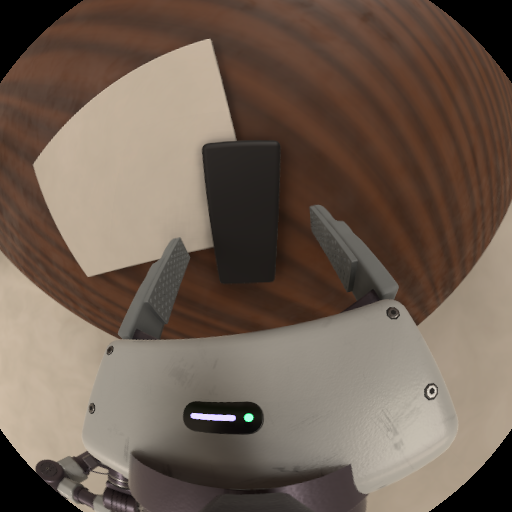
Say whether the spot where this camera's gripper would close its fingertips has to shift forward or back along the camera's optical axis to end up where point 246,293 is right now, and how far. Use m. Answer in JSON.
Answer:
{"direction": "forward", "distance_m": 0.085}

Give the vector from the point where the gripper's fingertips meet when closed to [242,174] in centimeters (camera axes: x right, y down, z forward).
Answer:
(-0.2, -4.3, -1.4)

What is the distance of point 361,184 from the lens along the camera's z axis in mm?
153

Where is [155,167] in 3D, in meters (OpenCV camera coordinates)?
(-0.085, -0.075, 0.130)

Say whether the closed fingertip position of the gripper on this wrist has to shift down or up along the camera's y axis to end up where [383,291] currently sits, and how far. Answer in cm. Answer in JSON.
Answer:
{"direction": "down", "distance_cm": 3.2}

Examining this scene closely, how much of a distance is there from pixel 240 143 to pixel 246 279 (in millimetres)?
129

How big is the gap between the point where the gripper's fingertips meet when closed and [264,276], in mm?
63

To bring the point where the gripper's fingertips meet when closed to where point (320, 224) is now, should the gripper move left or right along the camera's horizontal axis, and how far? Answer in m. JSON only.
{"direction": "right", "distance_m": 0.050}

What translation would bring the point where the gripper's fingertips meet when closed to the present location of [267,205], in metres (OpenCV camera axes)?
(0.018, -0.023, 0.002)

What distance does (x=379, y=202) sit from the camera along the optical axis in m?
0.16

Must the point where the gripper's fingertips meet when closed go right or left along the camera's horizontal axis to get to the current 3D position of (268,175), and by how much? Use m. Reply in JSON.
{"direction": "right", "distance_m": 0.018}

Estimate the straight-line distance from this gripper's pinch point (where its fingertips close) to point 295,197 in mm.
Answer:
59

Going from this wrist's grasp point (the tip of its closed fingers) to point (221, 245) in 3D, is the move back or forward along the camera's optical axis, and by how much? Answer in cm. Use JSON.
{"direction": "forward", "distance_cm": 2.2}

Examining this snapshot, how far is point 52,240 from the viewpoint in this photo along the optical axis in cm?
16.3

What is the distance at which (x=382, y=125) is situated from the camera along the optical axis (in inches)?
4.58

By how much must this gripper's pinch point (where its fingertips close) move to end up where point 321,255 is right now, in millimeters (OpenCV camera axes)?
(82, 17, 56)

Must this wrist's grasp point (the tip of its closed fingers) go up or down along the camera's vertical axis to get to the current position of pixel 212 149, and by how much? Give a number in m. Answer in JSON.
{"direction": "up", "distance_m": 0.060}

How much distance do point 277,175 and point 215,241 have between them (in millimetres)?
78

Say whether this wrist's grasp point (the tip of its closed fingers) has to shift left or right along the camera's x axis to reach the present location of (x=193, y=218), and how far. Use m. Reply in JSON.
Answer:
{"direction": "left", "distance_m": 0.048}

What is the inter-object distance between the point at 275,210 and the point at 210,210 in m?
0.05
